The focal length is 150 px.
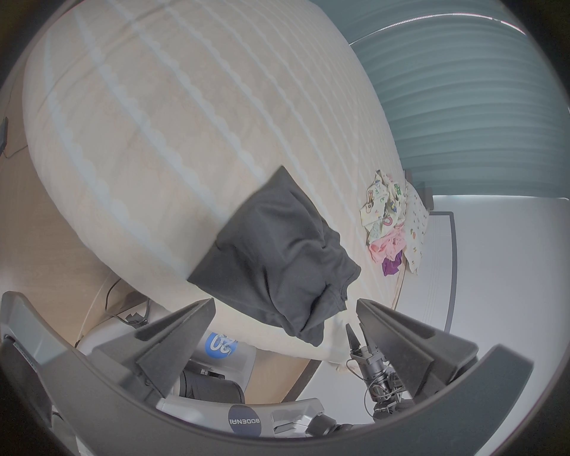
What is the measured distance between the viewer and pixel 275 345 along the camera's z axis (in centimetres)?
24.4

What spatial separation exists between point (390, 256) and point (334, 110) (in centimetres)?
56.3

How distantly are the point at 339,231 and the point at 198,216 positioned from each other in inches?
11.65

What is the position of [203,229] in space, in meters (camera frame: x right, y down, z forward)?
(-0.090, 0.001, 0.161)

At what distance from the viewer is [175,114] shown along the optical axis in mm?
127

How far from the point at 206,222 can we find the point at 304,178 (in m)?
0.18

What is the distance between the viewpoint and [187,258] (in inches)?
5.87

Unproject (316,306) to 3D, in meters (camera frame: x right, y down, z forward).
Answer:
(0.055, 0.135, 0.246)

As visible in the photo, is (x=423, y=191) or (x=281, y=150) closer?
(x=281, y=150)

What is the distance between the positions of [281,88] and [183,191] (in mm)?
256

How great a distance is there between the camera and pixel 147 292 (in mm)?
124

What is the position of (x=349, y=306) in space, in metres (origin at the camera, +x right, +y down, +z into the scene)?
(0.196, 0.234, 0.413)

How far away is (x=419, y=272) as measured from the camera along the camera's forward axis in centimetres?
94.4

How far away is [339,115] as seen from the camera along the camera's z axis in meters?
0.35

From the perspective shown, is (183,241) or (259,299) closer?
(183,241)

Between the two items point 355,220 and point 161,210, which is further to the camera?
point 355,220

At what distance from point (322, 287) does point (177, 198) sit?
257 mm

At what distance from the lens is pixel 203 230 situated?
0.526 ft

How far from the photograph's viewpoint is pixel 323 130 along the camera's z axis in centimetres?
30.4

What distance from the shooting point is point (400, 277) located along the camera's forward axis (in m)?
0.97

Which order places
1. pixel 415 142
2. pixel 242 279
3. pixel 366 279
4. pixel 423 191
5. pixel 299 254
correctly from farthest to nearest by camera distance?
1. pixel 423 191
2. pixel 415 142
3. pixel 366 279
4. pixel 299 254
5. pixel 242 279

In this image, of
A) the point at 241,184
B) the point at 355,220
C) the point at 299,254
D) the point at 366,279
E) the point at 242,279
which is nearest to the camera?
the point at 242,279

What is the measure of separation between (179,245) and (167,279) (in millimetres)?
40
